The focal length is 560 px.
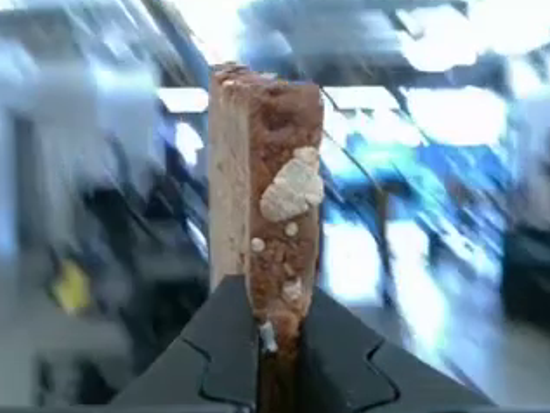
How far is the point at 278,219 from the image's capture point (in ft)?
0.271

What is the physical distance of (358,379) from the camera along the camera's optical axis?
6.8cm

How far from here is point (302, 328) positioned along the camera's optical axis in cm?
8.4

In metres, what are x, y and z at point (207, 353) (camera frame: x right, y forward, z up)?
(-0.009, 0.071, -0.018)

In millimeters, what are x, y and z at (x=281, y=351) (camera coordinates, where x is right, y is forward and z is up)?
(1, 83, -21)

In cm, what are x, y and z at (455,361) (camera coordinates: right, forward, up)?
(121.7, 402.3, -105.9)

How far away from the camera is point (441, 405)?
0.062m

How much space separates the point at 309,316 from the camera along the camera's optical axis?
0.086 m

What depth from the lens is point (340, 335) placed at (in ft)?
0.261

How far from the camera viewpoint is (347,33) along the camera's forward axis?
4.880 m

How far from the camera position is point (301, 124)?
0.265 feet

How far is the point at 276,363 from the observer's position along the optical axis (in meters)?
0.083
